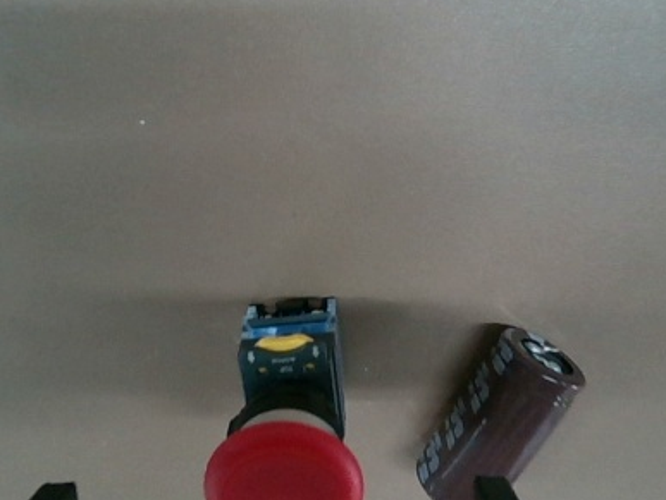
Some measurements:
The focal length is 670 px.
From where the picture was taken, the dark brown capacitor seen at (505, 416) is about 21 cm away.
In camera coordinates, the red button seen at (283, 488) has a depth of 16 cm.
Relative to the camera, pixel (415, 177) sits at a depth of 21 cm.
